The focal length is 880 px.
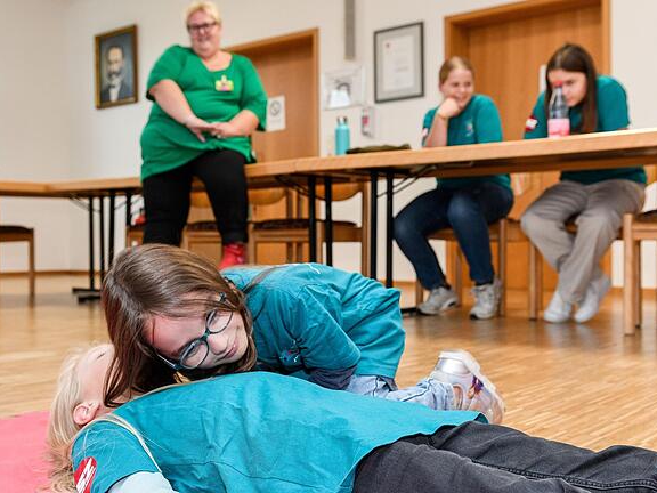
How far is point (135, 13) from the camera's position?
7.46m

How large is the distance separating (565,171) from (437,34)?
2458 millimetres

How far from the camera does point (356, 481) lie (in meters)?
0.93

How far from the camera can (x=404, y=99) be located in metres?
5.80

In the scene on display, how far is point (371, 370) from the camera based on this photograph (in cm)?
149

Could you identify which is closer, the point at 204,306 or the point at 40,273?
the point at 204,306

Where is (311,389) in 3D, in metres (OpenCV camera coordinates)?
(-0.02, 0.17, 1.04)

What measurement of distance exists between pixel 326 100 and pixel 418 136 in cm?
80

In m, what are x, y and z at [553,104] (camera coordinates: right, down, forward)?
(0.77, -0.49, 3.05)

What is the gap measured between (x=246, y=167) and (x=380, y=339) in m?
2.09

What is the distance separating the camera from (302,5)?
6260 mm

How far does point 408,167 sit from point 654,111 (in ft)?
6.97

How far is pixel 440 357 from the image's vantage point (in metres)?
1.50

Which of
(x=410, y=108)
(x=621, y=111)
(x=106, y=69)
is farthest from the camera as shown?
(x=106, y=69)

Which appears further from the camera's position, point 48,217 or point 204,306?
point 48,217

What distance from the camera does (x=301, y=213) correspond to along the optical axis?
5303 mm

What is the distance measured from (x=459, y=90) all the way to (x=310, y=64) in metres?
3.02

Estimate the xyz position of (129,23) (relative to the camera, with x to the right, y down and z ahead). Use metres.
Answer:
(-1.71, -1.92, 7.52)

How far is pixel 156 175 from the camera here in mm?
3430

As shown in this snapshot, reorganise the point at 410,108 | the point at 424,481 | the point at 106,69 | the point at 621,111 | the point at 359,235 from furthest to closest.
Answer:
1. the point at 106,69
2. the point at 410,108
3. the point at 359,235
4. the point at 621,111
5. the point at 424,481

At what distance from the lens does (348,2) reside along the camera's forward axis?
19.6ft

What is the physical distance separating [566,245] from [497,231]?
38 centimetres

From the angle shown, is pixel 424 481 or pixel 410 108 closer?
pixel 424 481
